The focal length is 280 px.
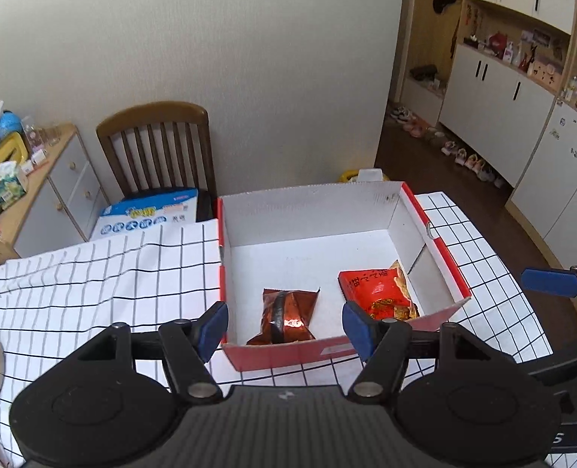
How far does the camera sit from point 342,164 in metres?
1.32

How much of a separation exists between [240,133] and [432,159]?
5.579 feet

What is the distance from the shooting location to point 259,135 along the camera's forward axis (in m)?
1.09

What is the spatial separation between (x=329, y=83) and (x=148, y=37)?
0.70 meters

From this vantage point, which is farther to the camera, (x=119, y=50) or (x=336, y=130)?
(x=336, y=130)

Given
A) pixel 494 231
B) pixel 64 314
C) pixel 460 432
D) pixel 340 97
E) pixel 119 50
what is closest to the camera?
pixel 460 432

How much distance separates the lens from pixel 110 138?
0.85 meters

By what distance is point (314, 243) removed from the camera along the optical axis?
0.46 m

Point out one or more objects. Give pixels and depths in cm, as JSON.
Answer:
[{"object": "red snack packet", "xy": [375, 287], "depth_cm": 33.9}, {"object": "blue-and-white carton", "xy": [149, 214], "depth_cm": 92.1}, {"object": "wooden chair", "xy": [156, 147], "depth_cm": 96.1}, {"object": "brown foil snack packet", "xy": [288, 309], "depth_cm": 32.5}, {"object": "checked cloth", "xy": [99, 282], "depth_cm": 39.2}]

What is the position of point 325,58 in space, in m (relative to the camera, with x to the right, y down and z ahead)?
(0.140, -0.660, 0.906)

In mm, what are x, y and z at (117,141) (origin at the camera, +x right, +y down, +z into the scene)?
(-648, -357, 888)

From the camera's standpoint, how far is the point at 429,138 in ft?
7.24

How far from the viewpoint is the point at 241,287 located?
1.313 feet

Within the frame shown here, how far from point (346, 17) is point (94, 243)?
3.463 feet

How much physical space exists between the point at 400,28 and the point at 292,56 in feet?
7.19

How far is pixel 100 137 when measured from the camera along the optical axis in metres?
0.83

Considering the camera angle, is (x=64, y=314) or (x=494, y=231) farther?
(x=494, y=231)

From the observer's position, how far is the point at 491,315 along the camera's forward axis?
1.190 feet
